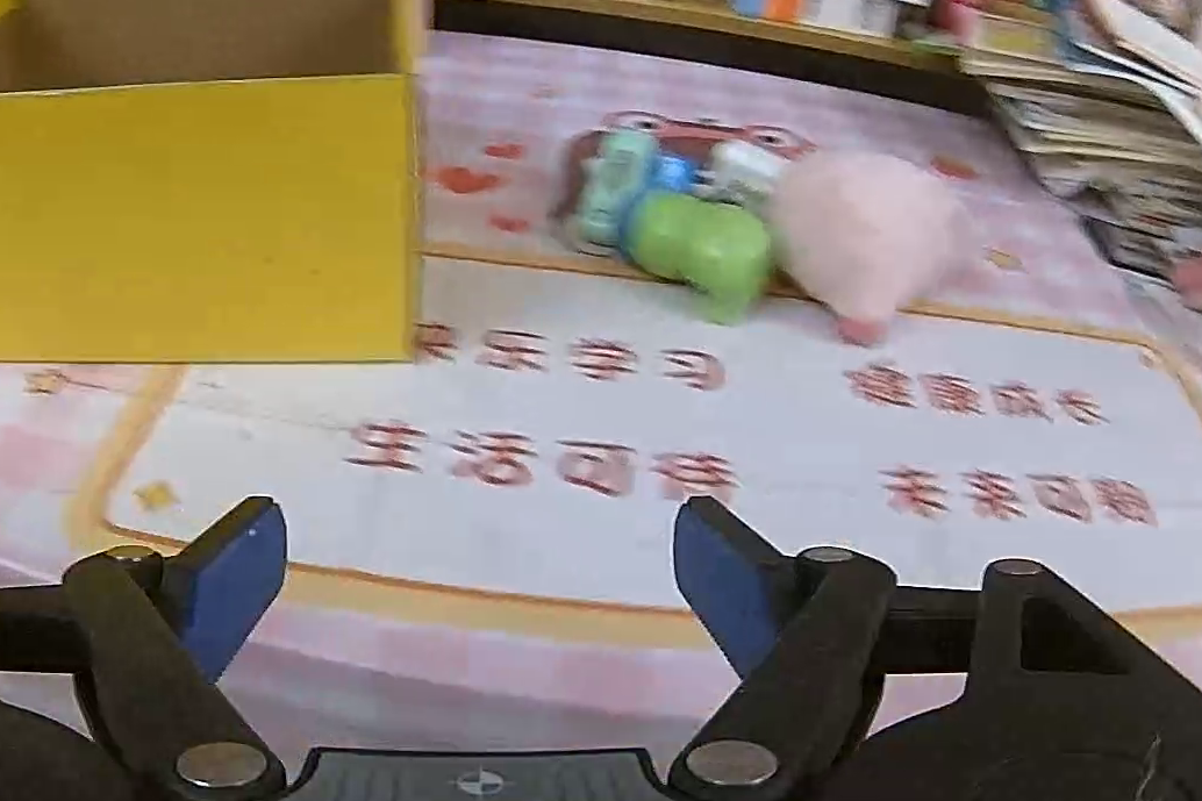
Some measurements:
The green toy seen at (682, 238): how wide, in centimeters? 4.4
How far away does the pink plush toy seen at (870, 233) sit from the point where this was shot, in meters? 0.344
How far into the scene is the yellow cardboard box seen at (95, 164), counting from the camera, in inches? 10.8
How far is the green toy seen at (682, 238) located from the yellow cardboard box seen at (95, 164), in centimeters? 24.3
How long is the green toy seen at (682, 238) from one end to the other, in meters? 0.070
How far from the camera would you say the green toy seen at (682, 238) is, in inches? 14.7
